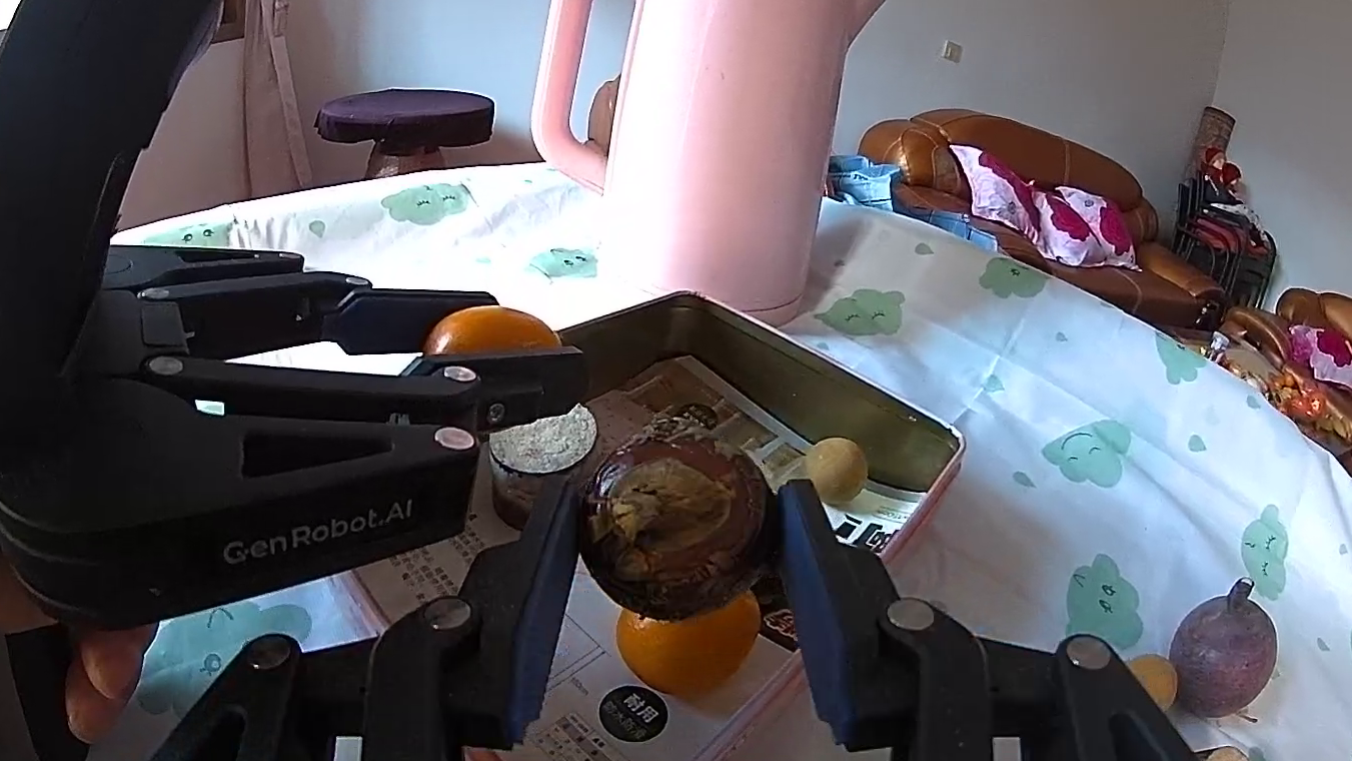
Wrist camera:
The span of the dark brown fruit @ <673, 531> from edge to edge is 4 centimetres.
